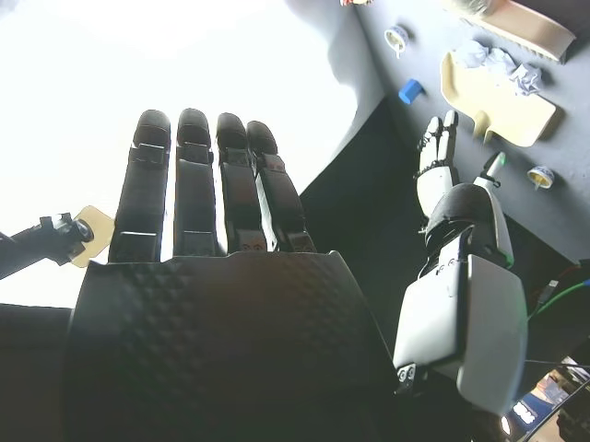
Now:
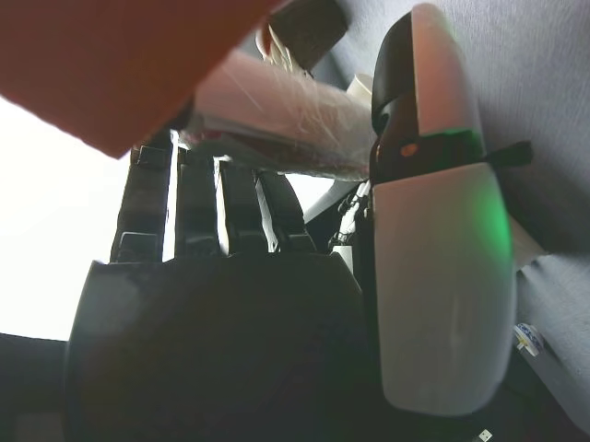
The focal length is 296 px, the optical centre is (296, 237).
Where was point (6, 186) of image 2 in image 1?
[98, 137]
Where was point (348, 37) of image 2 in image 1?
out of view
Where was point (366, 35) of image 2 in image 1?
out of view
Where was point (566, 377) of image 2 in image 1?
[571, 199]
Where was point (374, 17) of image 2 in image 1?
out of view
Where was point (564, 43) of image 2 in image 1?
out of view
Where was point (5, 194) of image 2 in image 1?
[96, 146]
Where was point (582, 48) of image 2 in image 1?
out of view
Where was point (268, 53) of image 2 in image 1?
out of view
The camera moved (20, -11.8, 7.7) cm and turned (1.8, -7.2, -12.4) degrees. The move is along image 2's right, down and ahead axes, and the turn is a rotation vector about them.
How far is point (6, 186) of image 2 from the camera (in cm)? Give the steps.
Match in image 1: (98, 137)
Lens distortion: too large to triangulate
Estimated depth: about 38.2 cm
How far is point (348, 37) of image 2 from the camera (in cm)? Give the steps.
Match in image 1: out of view, so can't triangulate
Estimated depth: about 27.7 cm
